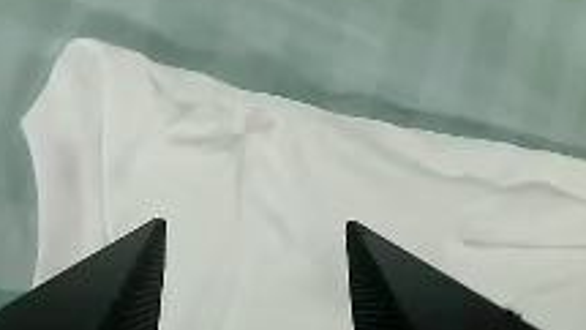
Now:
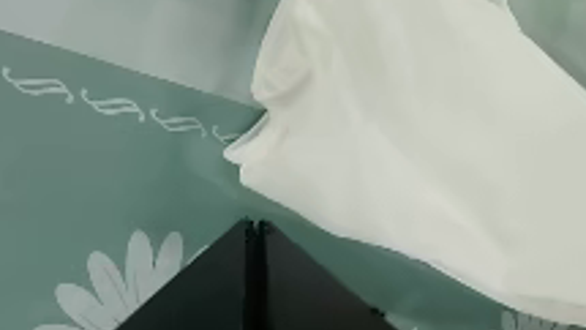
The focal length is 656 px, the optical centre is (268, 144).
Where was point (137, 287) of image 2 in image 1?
out of view
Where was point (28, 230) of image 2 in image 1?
out of view
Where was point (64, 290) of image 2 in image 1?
out of view
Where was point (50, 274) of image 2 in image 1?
out of view
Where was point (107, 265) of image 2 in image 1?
out of view
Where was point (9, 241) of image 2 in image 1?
out of view
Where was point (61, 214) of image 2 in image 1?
out of view
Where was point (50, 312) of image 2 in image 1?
out of view
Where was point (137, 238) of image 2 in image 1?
out of view
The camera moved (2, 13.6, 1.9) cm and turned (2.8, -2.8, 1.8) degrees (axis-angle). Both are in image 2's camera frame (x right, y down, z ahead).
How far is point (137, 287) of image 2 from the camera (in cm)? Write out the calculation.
Match in image 1: out of view, so can't triangulate
Depth ~ 31.5 cm
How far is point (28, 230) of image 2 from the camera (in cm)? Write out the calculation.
Match in image 1: out of view, so can't triangulate
Depth ~ 28.6 cm
